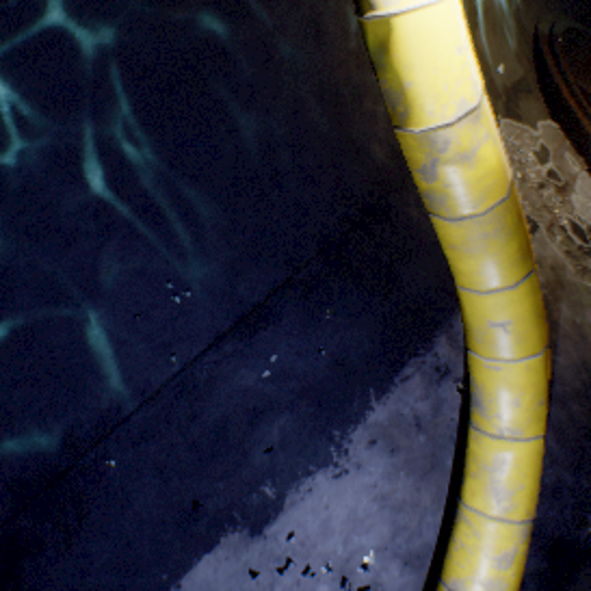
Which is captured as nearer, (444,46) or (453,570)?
(444,46)

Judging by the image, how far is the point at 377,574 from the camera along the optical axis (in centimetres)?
441

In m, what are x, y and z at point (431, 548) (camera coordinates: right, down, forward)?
(0.83, 1.52, 4.41)

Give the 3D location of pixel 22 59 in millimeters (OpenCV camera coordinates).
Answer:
(-1211, -1056, 2970)

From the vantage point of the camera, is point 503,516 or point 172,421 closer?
point 503,516

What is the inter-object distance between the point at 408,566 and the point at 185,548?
4.47 feet

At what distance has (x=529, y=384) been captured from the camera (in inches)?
145

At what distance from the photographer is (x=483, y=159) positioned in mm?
3010

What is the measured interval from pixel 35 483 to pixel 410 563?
7.53 feet

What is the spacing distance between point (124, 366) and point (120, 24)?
1977 millimetres

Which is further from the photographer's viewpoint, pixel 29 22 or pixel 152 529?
pixel 152 529

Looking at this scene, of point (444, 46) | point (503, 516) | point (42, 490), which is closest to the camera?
point (444, 46)

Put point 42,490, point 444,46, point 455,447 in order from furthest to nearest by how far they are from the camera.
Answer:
point 455,447 > point 42,490 > point 444,46

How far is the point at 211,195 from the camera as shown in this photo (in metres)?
3.97

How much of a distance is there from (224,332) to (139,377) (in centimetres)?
57

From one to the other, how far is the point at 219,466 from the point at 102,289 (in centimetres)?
131

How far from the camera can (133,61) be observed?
3322 mm

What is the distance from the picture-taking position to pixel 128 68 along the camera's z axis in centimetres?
333

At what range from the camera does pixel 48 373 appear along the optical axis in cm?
401

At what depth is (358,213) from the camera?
4.40 metres

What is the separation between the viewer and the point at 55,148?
11.1ft

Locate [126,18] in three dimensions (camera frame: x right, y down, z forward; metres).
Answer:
(-0.80, -1.31, 3.14)

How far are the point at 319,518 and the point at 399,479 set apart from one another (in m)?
0.55
